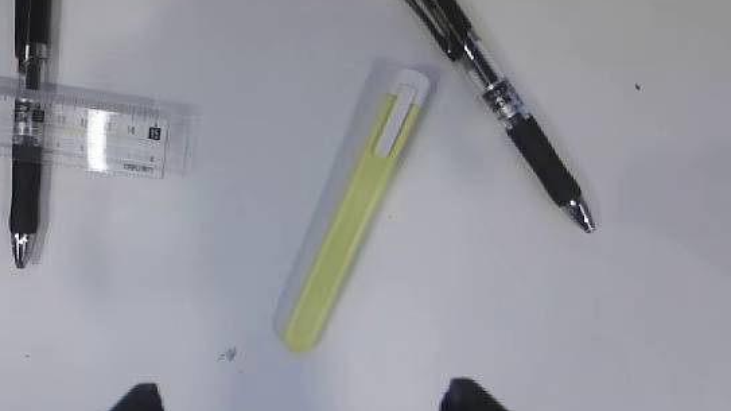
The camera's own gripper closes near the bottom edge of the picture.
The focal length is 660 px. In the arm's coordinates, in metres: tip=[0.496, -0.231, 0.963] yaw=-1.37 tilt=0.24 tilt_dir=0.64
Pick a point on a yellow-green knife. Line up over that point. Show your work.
Yellow-green knife: pixel (356, 220)
Going straight down, the gripper lands at: (328, 239)
Error right in the picture ≈ 0.012 m
Error up in the picture ≈ 0.008 m
Picture right, in the arm's axes = (cos(yaw), sin(yaw)) = (cos(-1.37), sin(-1.37)) = (0.199, -0.980)
Picture up, in the arm's axes = (-sin(yaw), cos(yaw)) = (0.980, 0.199)
Move = error right × picture right + error up × picture up = 0.012 × (0.199, -0.980) + 0.008 × (0.980, 0.199) = (0.010, -0.010) m
New position = tip + move = (0.496, -0.231) + (0.010, -0.010) = (0.506, -0.241) m
Distance to move = √(0.010² + (-0.010)²) = 0.014 m
Already lined up (within 0.02 m)? 0.014 < 0.02, so yes
